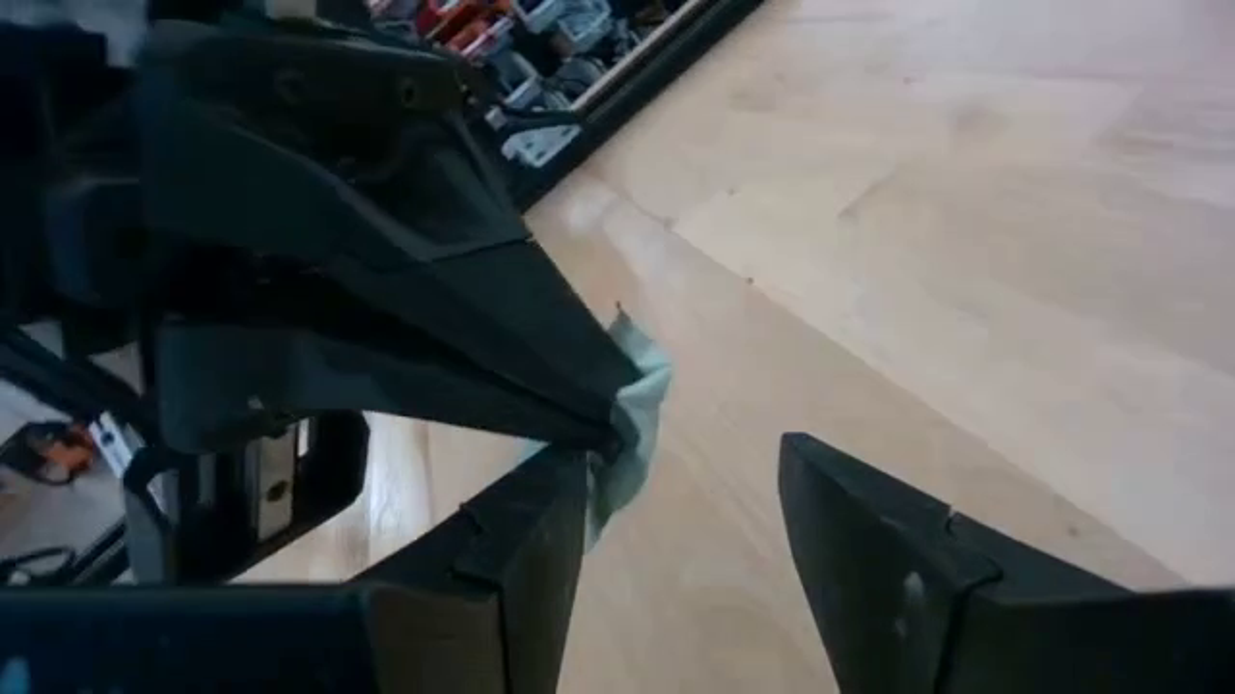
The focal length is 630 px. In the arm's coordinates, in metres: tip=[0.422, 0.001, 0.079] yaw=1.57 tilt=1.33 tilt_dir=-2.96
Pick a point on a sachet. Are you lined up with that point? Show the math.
Sachet: pixel (641, 417)
Spot straight below the gripper: (679, 458)
Offset right in the image ≈ 0.001 m
Offset up in the image ≈ 0.000 m
Image right, in the arm's axes = (cos(yaw), sin(yaw)) = (cos(1.57), sin(1.57)) = (0.001, 1.000)
Image up, in the arm's axes = (-sin(yaw), cos(yaw)) = (-1.000, 0.001)
Move = offset right × image right + offset up × image up = 0.001 × (0.001, 1.000) + 0.000 × (-1.000, 0.001) = (0.000, 0.001) m
Target = tip + move = (0.422, 0.001) + (0.000, 0.001) = (0.422, 0.002) m
Distance to move = √(0.000² + 0.001²) = 0.001 m
Lined up (within 0.02 m)? 0.001 < 0.02, so yes
